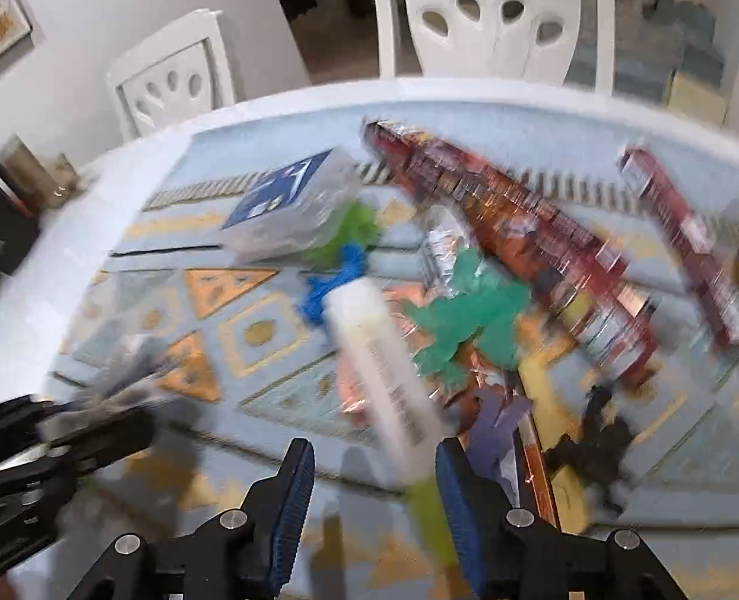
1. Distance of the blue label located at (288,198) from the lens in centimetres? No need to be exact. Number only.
19
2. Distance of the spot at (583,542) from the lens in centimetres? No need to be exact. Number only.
6
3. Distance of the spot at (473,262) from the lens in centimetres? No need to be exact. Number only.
15
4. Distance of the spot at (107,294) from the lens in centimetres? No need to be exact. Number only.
28
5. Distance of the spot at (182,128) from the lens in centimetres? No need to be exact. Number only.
49
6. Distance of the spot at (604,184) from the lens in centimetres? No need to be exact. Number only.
22
